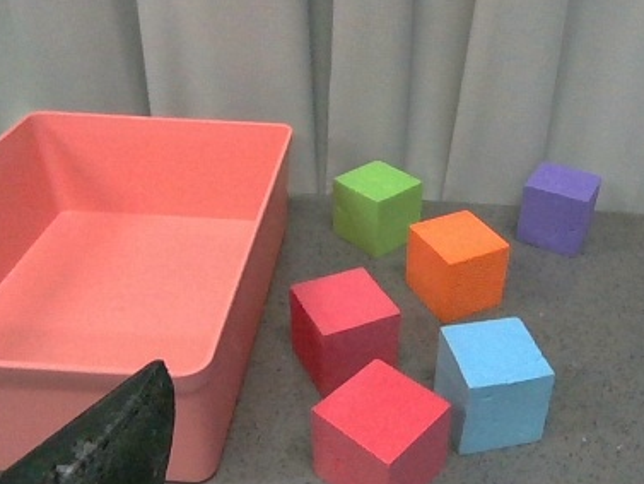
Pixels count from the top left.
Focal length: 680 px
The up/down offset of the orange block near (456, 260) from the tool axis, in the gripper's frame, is 7.8 in down.
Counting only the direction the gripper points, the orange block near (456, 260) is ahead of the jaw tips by 15.1 in.
